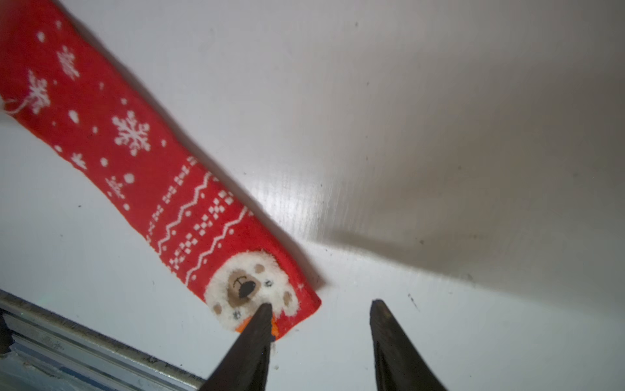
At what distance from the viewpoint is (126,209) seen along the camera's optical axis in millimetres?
144

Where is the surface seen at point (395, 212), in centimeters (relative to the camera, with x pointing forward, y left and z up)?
(11.1, -4.2, -0.9)

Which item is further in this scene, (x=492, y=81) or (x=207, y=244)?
(x=207, y=244)

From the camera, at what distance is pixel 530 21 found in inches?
3.12

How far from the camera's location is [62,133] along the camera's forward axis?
0.137 metres

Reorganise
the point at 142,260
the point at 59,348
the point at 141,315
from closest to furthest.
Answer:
1. the point at 142,260
2. the point at 141,315
3. the point at 59,348

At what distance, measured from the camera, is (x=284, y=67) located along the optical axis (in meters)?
0.102

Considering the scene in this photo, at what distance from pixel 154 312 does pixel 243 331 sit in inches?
6.07

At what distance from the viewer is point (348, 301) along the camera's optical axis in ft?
0.440

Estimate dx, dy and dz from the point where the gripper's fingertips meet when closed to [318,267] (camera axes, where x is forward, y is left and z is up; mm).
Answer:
(37, -3, 9)

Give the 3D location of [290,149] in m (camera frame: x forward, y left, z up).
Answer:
(0.113, 0.012, 0.021)

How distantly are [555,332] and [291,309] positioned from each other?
14.0 centimetres

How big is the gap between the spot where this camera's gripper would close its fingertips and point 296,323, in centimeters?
5.4

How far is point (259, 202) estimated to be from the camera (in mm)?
127

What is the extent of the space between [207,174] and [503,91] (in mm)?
143

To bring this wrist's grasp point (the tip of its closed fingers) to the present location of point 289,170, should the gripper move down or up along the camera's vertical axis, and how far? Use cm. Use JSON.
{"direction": "up", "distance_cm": 6.2}

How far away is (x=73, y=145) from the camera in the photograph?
13.8 cm

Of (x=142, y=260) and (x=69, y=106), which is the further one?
(x=142, y=260)

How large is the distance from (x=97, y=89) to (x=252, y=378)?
6.28 inches

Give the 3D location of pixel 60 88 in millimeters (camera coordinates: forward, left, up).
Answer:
(128, 148, 57)

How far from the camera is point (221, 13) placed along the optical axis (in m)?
0.101

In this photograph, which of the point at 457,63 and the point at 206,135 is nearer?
the point at 457,63

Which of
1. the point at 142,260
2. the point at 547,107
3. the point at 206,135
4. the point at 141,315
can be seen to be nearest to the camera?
the point at 547,107

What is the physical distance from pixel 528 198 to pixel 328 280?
10.4cm

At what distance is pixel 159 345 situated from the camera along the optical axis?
193 millimetres

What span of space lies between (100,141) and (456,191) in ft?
0.657

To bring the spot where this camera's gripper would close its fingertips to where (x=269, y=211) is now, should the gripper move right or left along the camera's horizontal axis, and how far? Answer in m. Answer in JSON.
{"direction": "left", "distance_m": 0.026}
